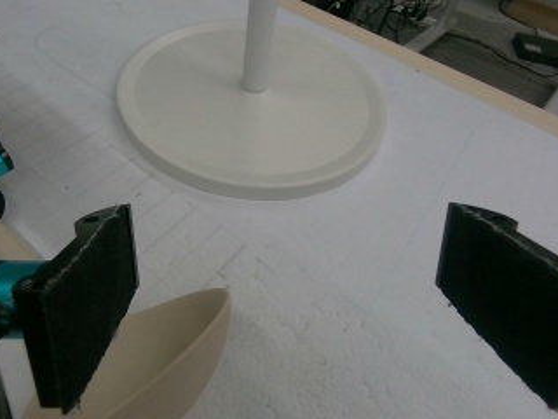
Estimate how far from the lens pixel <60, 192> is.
~8.6 inches
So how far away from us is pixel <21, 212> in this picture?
~8.1 inches
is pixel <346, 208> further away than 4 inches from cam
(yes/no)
yes
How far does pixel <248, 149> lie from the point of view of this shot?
~9.8 inches
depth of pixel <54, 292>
~2.4 inches
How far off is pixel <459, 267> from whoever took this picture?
~3.8 inches
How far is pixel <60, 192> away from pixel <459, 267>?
~8.5 inches
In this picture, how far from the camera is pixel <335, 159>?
~10.1 inches
